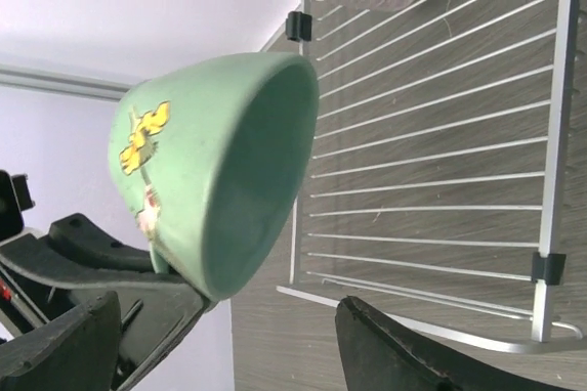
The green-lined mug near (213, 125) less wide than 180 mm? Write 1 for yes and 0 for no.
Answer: 1
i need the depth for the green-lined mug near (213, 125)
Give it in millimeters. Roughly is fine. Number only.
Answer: 134
